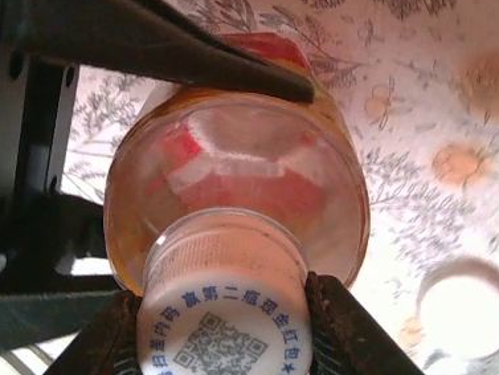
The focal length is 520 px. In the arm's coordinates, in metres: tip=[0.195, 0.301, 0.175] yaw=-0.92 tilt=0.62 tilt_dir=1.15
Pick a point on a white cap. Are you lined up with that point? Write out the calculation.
White cap: pixel (224, 354)
Going straight down, the gripper lands at: (221, 308)
Gap right in the image ≈ 0.007 m
Gap up in the image ≈ 0.000 m
Image right, in the arm's axes = (cos(yaw), sin(yaw)) = (cos(-0.92), sin(-0.92)) = (0.606, -0.796)
Image up, in the arm's axes = (-sin(yaw), cos(yaw)) = (0.796, 0.606)
Move = gap right × image right + gap up × image up = 0.007 × (0.606, -0.796) + 0.000 × (0.796, 0.606) = (0.004, -0.006) m
Goal = tip + move = (0.195, 0.301) + (0.004, -0.006) = (0.199, 0.295) m
Distance to move = √(0.004² + (-0.006)²) = 0.007 m
Lined up (within 0.02 m)? 0.007 < 0.02, so yes
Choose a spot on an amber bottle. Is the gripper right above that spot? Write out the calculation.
Amber bottle: pixel (236, 170)
Going straight down, the gripper lands at: (221, 308)
Gap right in the image ≈ -0.004 m
Gap up in the image ≈ 0.026 m
Image right, in the arm's axes = (cos(yaw), sin(yaw)) = (cos(-0.92), sin(-0.92)) = (0.606, -0.796)
Image up, in the arm's axes = (-sin(yaw), cos(yaw)) = (0.796, 0.606)
Move = gap right × image right + gap up × image up = -0.004 × (0.606, -0.796) + 0.026 × (0.796, 0.606) = (0.018, 0.019) m
Goal = tip + move = (0.195, 0.301) + (0.018, 0.019) = (0.213, 0.320) m
Distance to move = √(0.018² + 0.019²) = 0.026 m
Lined up (within 0.02 m)? 0.026 ≥ 0.02, so no
